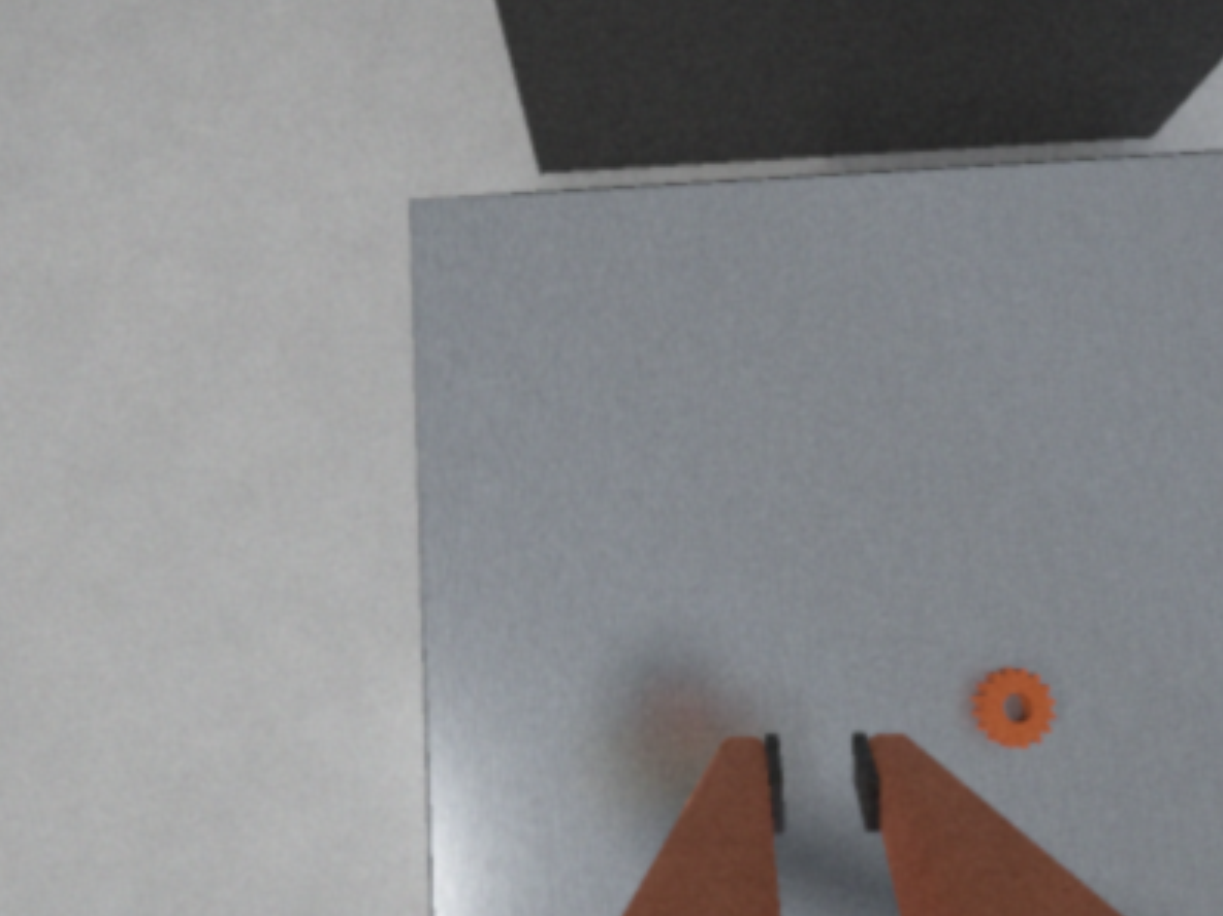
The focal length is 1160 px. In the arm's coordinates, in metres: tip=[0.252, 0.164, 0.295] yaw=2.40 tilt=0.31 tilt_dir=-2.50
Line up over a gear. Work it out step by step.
Gear: at (1029, 716)
Spot straight below the gripper: (728, 708)
Gap right in the picture ≈ 0.095 m
Gap up in the picture ≈ -0.003 m
Picture right, in the arm's axes = (cos(yaw), sin(yaw)) = (cos(2.40), sin(2.40)) = (-0.737, 0.675)
Picture up, in the arm's axes = (-sin(yaw), cos(yaw)) = (-0.675, -0.737)
Move = gap right × picture right + gap up × picture up = 0.095 × (-0.737, 0.675) + (-0.003) × (-0.675, -0.737) = (-0.068, 0.066) m
Target = tip + move = (0.252, 0.164) + (-0.068, 0.066) = (0.184, 0.230) m
Length of the move = √((-0.068)² + 0.066²) = 0.095 m
Lined up before moving (within 0.02 m)? 0.095 ≥ 0.02, so no
